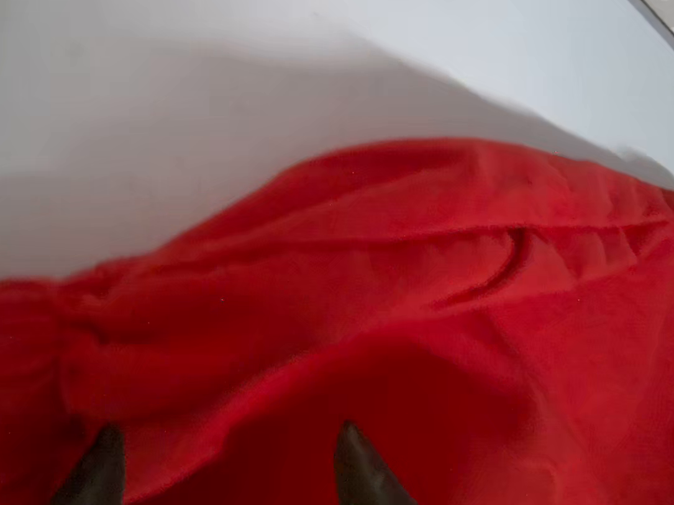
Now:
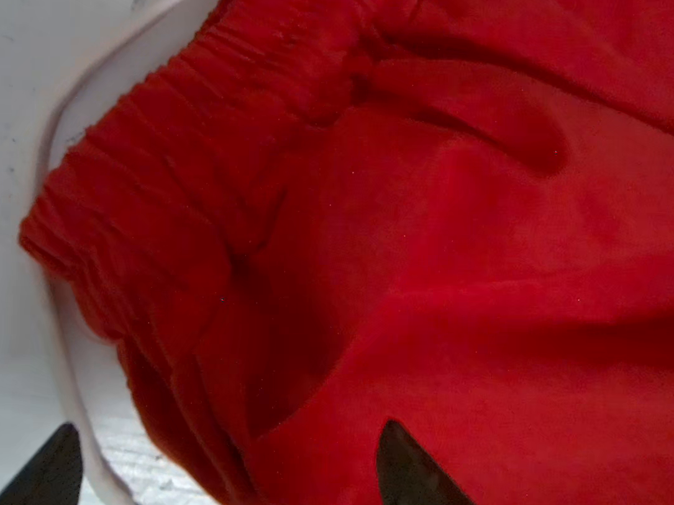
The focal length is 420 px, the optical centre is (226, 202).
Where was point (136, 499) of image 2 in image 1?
out of view
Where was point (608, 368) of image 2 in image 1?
out of view
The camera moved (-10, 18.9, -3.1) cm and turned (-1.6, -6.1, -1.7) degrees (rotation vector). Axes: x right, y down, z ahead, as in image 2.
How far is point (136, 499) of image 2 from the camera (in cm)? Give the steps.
Match in image 1: out of view, so can't triangulate
Estimated depth: about 12.5 cm
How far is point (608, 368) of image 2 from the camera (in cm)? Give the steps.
Match in image 1: out of view, so can't triangulate
Estimated depth: about 15.2 cm
